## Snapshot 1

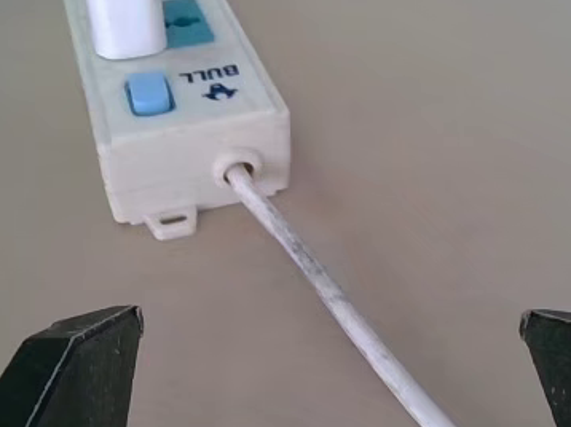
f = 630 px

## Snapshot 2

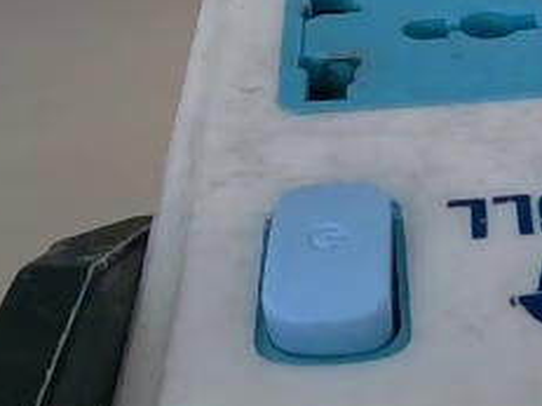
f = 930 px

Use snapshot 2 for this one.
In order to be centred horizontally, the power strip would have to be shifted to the left.
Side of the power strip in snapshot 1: left.
